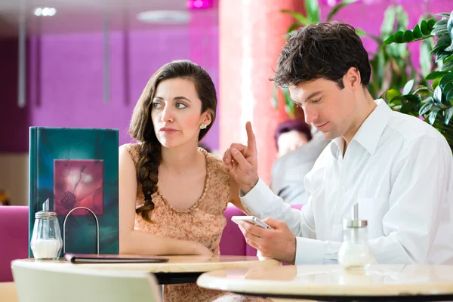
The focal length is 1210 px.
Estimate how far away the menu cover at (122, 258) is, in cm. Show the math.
Edge pixels: (64, 258), (166, 262)
Physical size ~ 21.1 cm
Size in pixels = sqrt((166 - 64)**2 + (262 - 258)**2) = 102 px
Depth = focal length * physical size / size in pixels = 1210 * 21.1 / 102 = 250.3 cm
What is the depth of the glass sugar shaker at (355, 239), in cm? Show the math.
Edge pixels: (353, 204), (364, 266)
Physical size ~ 12.1 cm
Size in pixels = sqrt((364 - 353)**2 + (266 - 204)**2) = 63 px
Depth = focal length * physical size / size in pixels = 1210 * 12.1 / 63 = 232.4 cm
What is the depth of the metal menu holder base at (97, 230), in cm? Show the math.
Edge pixels: (73, 207), (98, 254)
Physical size ~ 11.7 cm
Size in pixels = sqrt((98 - 73)**2 + (254 - 207)**2) = 53 px
Depth = focal length * physical size / size in pixels = 1210 * 11.7 / 53 = 267.1 cm
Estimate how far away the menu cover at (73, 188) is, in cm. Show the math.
Edge pixels: (73, 128), (73, 253)
Physical size ~ 27.7 cm
Size in pixels = 253 - 128 = 125 px
Depth = focal length * physical size / size in pixels = 1210 * 27.7 / 125 = 268.1 cm
